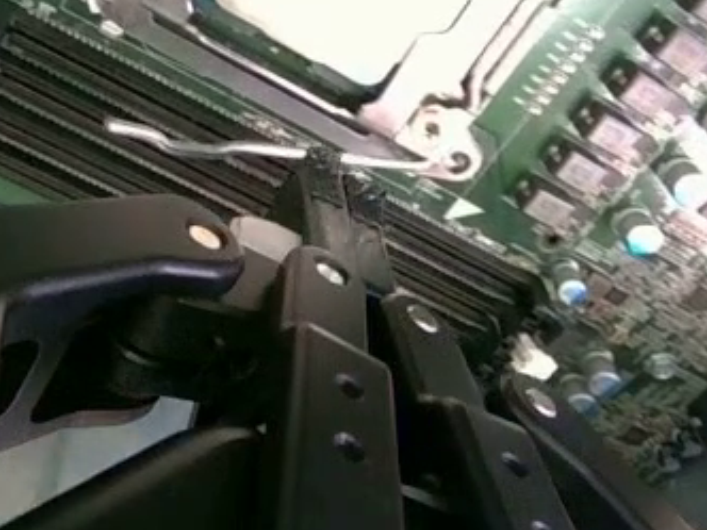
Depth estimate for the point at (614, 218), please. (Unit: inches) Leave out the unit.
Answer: 8.0
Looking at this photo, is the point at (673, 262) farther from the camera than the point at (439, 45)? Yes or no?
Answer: yes
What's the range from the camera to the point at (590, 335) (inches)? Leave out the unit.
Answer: 8.8
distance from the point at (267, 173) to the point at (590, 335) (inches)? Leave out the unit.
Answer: 3.7
